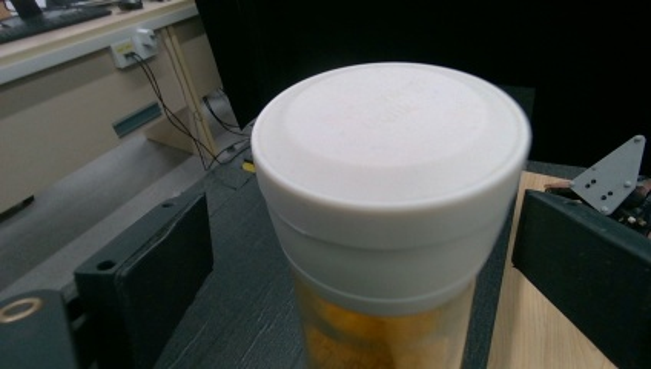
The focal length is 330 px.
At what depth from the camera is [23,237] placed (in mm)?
1464

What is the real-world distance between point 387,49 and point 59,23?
42.26 inches

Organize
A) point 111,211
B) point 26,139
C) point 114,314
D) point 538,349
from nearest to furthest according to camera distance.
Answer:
1. point 114,314
2. point 538,349
3. point 26,139
4. point 111,211

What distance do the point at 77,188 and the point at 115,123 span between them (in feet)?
2.29

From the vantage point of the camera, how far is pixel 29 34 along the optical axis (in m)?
1.04

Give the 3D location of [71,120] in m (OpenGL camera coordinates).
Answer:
(-0.875, 0.221, -1.137)

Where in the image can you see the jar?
(392, 177)

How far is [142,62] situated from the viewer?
1.24 metres

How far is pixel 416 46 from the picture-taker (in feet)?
3.30

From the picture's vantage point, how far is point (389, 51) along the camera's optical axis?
1063mm

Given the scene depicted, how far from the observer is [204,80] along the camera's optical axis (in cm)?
150.7

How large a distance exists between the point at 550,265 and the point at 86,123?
1.44 meters

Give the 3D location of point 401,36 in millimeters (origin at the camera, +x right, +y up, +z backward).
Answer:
(231, 454, -1014)

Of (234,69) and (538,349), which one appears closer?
(538,349)

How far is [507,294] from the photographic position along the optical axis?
0.38 m

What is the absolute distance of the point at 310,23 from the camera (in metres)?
1.16

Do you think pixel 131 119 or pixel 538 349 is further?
pixel 131 119

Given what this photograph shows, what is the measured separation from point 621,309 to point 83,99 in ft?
4.71
